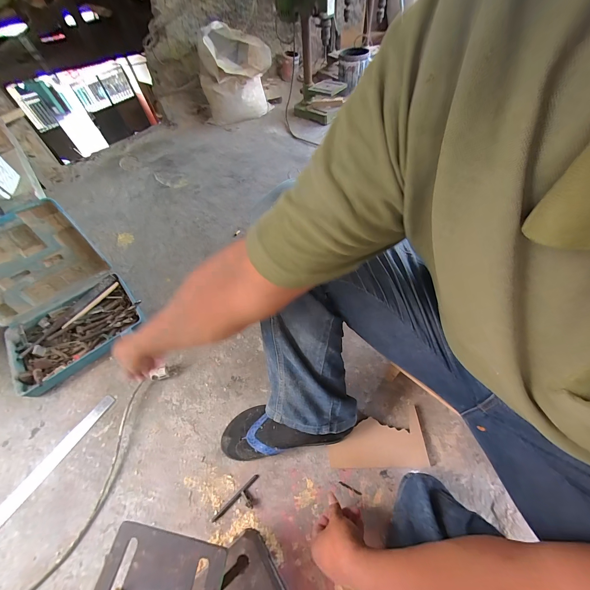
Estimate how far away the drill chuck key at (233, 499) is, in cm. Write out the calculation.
Endpoints: (259, 475), (212, 522)
Actual size ≈ 13.3 cm
Size in pixels = √((259 − 212)² + (522 − 475)²) = 66 px
Focal length ≈ 250 px
Distance = focal length × actual size / size in pixels = 250 × 13.3 / 66 = 50.4 cm
